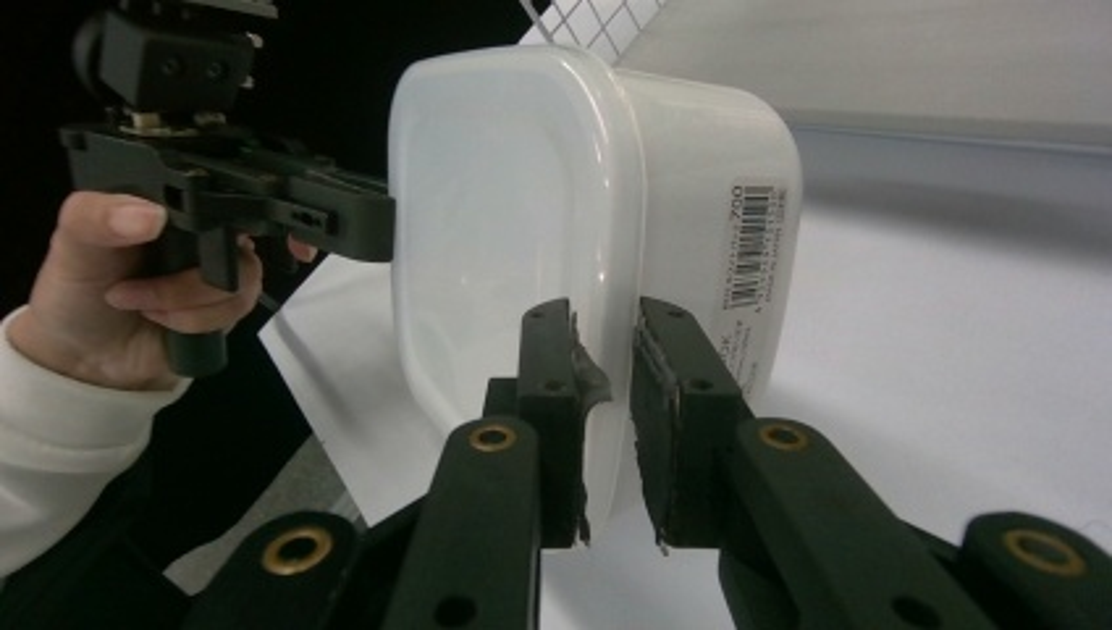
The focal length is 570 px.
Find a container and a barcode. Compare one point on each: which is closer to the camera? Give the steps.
Container: at (596, 179), depth: about 10.8 cm
Barcode: at (754, 198), depth: about 14.0 cm
Comparison: 10.8 < 14.0
Answer: container
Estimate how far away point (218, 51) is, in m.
0.22
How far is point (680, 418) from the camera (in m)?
0.08
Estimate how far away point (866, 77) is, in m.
0.26
